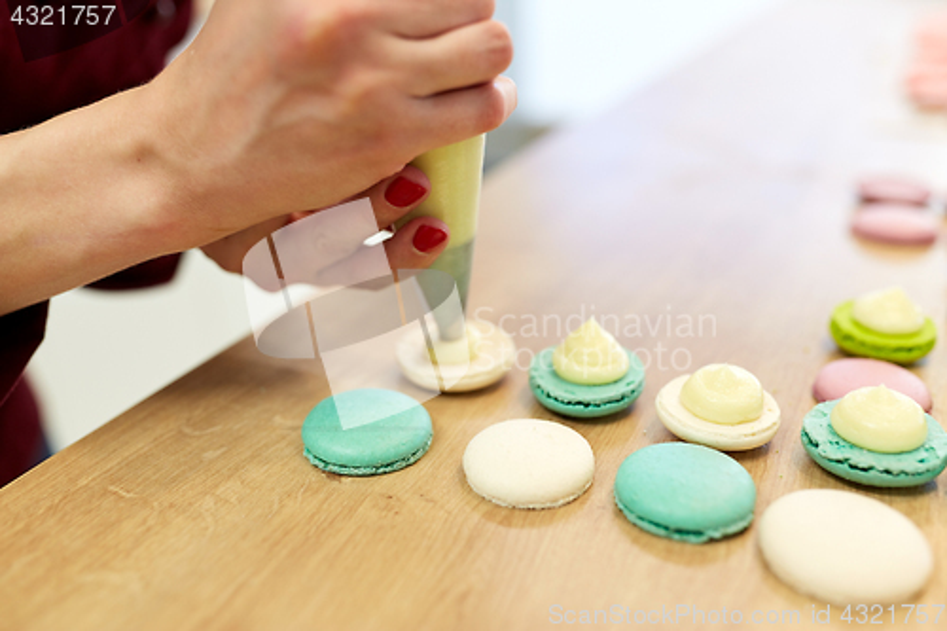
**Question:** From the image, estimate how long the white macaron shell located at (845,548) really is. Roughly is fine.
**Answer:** 0.05 meters

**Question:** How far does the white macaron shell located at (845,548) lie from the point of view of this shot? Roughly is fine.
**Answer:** 0.32 meters

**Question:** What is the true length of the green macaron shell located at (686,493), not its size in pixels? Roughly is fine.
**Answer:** 0.04 meters

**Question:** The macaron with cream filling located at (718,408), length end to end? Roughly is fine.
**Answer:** 0.04 meters

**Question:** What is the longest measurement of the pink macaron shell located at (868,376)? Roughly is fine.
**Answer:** 0.04 meters

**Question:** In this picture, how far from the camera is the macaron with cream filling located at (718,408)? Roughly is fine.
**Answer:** 0.37 meters

